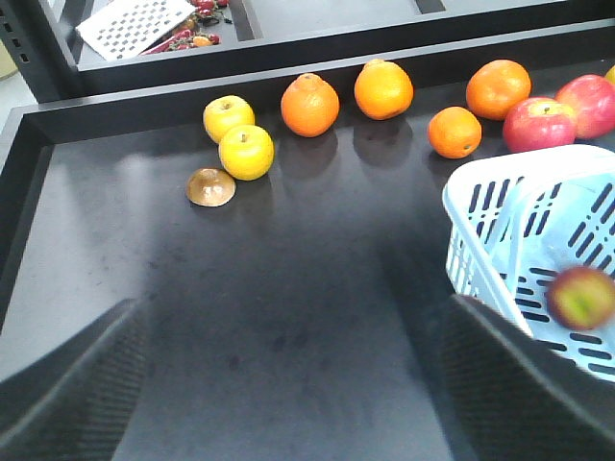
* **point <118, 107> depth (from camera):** 773 mm
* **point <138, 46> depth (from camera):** 963 mm
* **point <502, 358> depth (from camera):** 94 mm
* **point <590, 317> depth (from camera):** 478 mm
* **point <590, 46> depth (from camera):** 838 mm
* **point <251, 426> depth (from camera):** 484 mm
